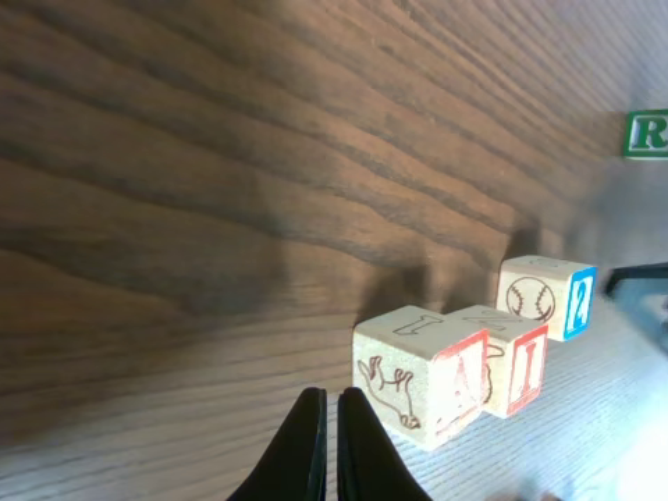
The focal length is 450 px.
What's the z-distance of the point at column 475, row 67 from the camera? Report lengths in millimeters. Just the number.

166

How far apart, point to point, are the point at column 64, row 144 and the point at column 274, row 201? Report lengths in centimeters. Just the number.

4.8

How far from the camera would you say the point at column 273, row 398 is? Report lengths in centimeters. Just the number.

12.4

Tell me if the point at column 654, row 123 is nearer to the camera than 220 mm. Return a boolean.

false

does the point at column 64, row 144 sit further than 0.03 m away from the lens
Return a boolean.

true

